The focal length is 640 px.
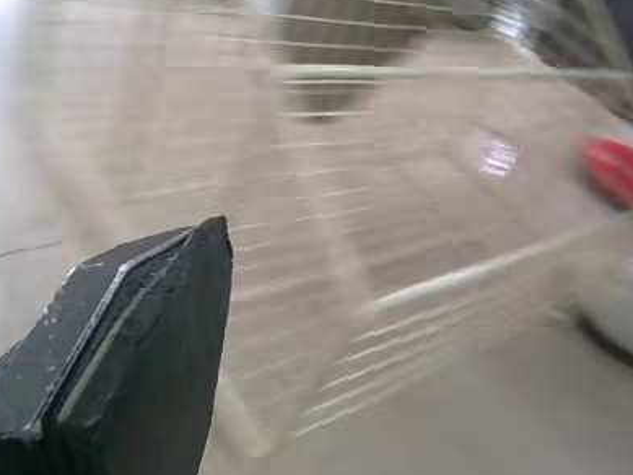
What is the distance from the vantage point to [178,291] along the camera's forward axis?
78 millimetres

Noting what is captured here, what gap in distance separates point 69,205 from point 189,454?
0.832 feet

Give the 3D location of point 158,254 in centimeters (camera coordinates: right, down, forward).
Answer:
(-1.9, 0.2, 8.2)

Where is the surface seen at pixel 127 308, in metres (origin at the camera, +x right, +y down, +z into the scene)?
(-0.020, 0.007, 0.071)

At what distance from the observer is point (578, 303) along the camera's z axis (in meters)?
0.403

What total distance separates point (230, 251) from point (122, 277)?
30 millimetres

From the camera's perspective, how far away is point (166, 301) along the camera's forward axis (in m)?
0.075

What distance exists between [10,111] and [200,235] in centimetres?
29.6

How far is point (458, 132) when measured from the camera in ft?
1.813

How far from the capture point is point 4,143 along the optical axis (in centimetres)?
32.6

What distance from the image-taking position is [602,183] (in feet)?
1.828

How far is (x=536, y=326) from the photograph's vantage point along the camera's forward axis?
1.285 feet

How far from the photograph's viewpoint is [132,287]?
0.074 meters

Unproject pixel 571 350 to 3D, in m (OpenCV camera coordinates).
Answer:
(0.157, 0.069, 0.386)

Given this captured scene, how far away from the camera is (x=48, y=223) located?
30.2 cm
